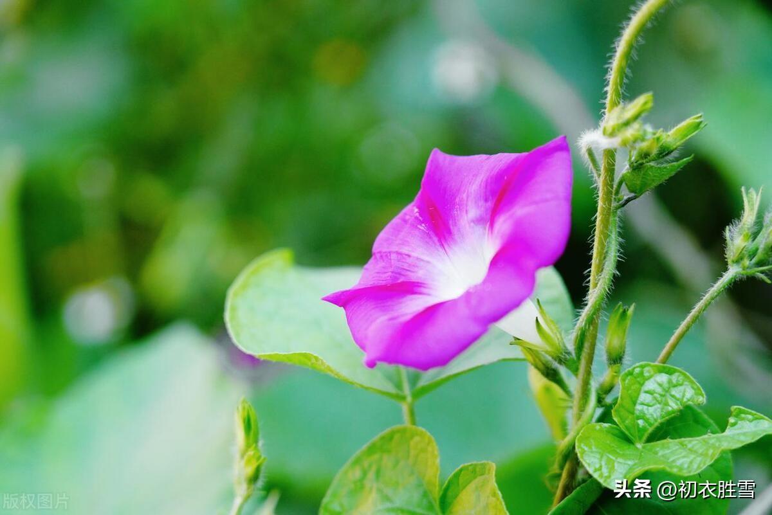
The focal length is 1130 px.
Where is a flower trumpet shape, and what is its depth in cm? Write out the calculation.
Position in the image: (460, 254)
Edges: (363, 349), (567, 146)
Apparent size = √((567 − 363)² + (349 − 146)²) = 288 px
Actual size ≈ 5.6 cm
Depth = focal length × actual size ÷ apparent size = 1130 × 5.6 ÷ 288 = 22.0 cm
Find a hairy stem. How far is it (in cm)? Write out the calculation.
Position in the image: (698, 313)
Edges: (657, 361), (733, 270)
Apparent size = √((733 − 657)² + (361 − 270)²) = 119 px
Actual size ≈ 2.2 cm
Depth = focal length × actual size ÷ apparent size = 1130 × 2.2 ÷ 119 = 20.9 cm
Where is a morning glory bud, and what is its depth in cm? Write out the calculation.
Position in the image: (247, 450)
Edges: (244, 398), (247, 497)
Apparent size = √((247 − 244)² + (497 − 398)²) = 99 px
Actual size ≈ 2.0 cm
Depth = focal length × actual size ÷ apparent size = 1130 × 2.0 ÷ 99 = 22.8 cm
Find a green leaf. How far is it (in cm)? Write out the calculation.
Position in the image: (324, 334)
Edges: (225, 312), (568, 325)
Apparent size = √((568 − 225)² + (325 − 312)²) = 343 px
Actual size ≈ 8.1 cm
Depth = focal length × actual size ÷ apparent size = 1130 × 8.1 ÷ 343 = 26.7 cm
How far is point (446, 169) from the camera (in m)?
0.234
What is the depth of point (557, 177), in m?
0.206
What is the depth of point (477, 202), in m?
0.229
